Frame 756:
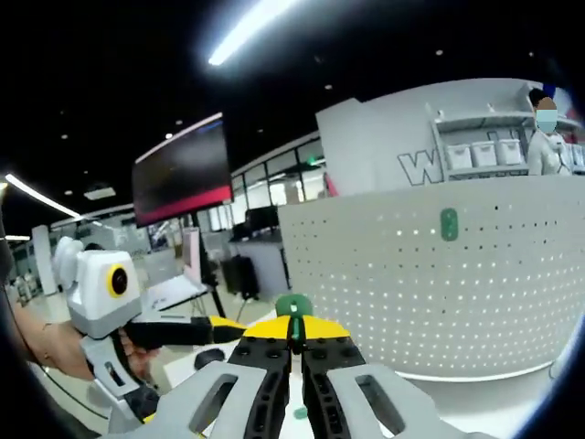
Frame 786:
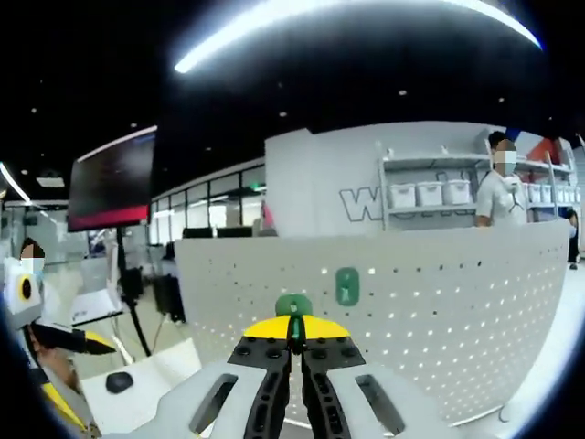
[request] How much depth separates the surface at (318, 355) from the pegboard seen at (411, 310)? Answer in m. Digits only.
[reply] 0.103
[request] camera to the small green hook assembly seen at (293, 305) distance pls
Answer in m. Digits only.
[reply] 0.123
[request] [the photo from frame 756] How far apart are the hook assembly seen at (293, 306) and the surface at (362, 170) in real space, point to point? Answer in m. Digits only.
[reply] 2.766
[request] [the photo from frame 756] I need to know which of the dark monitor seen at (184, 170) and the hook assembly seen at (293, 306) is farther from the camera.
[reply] dark monitor
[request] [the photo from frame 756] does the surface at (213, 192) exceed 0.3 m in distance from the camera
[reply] yes
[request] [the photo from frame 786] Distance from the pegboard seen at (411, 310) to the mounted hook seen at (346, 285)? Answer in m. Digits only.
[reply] 0.080
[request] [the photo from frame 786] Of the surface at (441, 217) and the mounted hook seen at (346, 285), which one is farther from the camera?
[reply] surface at (441, 217)
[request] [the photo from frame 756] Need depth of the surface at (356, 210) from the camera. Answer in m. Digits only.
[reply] 0.294
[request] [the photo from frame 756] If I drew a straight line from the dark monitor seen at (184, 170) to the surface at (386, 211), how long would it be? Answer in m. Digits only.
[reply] 0.703
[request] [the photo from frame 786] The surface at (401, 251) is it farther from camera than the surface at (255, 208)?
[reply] no
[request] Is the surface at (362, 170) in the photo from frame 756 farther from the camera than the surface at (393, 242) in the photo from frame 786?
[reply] yes
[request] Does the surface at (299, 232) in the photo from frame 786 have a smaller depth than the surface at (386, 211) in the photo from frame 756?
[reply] no
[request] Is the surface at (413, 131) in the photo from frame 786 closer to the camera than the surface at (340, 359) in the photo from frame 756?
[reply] no
